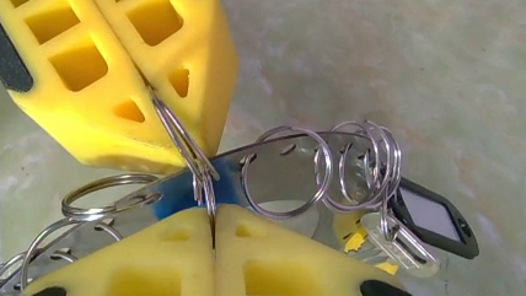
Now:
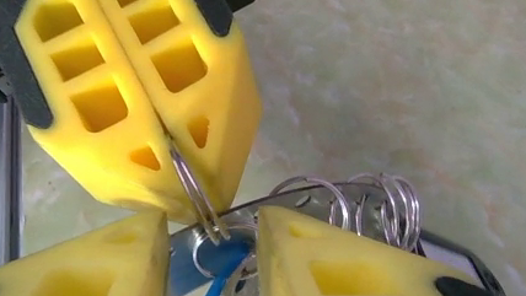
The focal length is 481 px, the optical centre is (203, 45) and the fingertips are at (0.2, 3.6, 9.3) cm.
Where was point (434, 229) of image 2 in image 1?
[412, 179]
